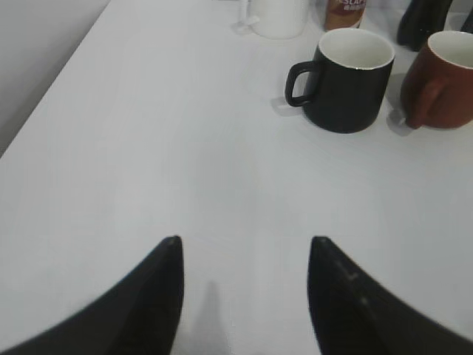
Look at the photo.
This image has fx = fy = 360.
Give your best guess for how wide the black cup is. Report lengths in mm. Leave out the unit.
99

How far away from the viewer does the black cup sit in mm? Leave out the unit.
355

